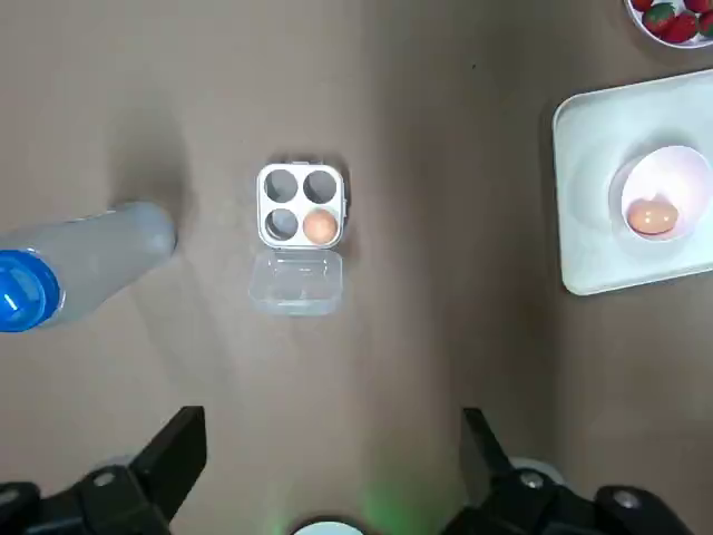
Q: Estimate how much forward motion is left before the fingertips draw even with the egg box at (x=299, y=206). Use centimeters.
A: 38.6
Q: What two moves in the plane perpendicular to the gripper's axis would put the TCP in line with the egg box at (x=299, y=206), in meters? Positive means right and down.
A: -0.071, -0.084
